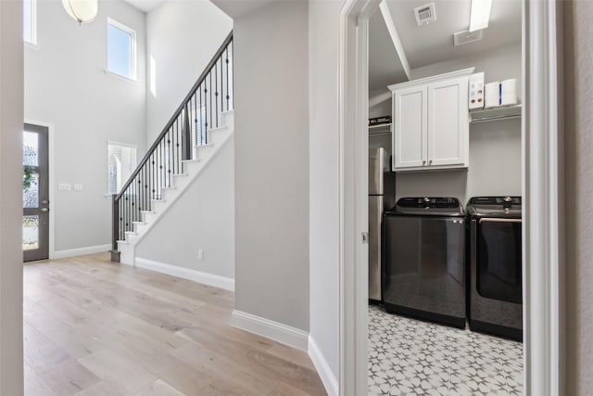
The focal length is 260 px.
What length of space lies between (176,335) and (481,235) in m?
2.62

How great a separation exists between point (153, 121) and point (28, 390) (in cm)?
585

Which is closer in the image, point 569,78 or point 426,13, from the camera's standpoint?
point 569,78

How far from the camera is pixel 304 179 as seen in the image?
1929 millimetres

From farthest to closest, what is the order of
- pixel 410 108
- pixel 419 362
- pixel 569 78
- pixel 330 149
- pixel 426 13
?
1. pixel 410 108
2. pixel 426 13
3. pixel 419 362
4. pixel 330 149
5. pixel 569 78

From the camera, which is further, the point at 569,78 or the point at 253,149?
the point at 253,149

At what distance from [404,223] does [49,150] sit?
5.83 metres

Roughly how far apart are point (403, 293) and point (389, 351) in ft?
2.23

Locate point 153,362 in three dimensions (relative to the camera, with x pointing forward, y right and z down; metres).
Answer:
(1.75, -0.95, 1.09)

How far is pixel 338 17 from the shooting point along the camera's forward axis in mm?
1396

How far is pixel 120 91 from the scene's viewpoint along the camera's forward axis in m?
5.76

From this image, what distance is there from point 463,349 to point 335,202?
1.60 m

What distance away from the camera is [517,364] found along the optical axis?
1774 mm

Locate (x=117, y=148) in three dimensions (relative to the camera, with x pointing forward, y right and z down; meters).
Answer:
(5.71, -3.90, -1.07)

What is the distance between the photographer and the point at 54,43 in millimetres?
4699

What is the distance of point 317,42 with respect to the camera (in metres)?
1.73

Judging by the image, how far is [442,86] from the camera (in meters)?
2.66

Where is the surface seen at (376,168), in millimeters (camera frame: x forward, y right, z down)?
(2664, 813, -301)

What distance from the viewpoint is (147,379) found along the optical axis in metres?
1.58

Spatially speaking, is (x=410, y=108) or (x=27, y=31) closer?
(x=410, y=108)

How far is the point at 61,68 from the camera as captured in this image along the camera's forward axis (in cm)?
477

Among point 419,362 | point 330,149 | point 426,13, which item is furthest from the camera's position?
point 426,13

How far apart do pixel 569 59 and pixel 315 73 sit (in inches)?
61.1
